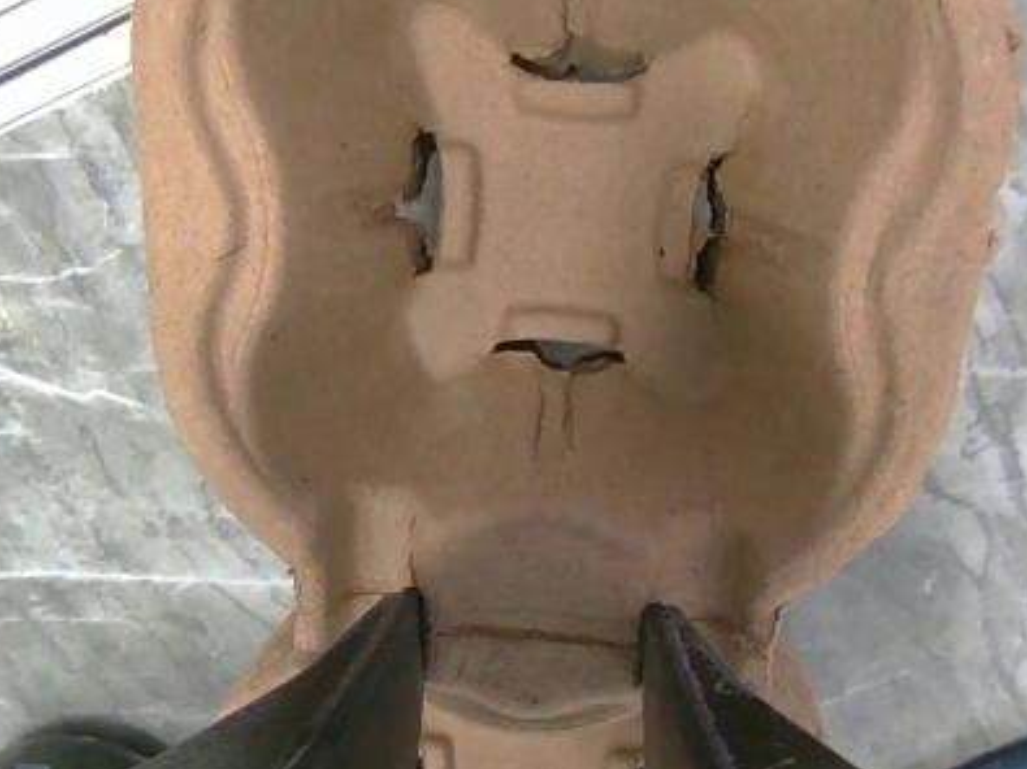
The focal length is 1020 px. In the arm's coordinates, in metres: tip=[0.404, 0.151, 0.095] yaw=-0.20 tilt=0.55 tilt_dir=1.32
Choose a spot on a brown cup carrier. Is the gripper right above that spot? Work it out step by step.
Brown cup carrier: pixel (568, 196)
Going straight down, the gripper lands at: (539, 609)
Error right in the picture ~ 0.004 m
Error up in the picture ~ 0.059 m
Picture right, in the arm's axes = (cos(yaw), sin(yaw)) = (cos(-0.20), sin(-0.20)) = (0.980, -0.199)
Picture up, in the arm's axes = (-sin(yaw), cos(yaw)) = (0.199, 0.980)
Move = error right * picture right + error up * picture up = 0.004 * (0.980, -0.199) + 0.059 * (0.199, 0.980) = (0.016, 0.057) m
New position = tip + move = (0.404, 0.151) + (0.016, 0.057) = (0.420, 0.208) m
Distance to move = sqrt(0.016**2 + 0.057**2) = 0.059 m
Lined up (within 0.02 m)? 0.059 >= 0.02, so no
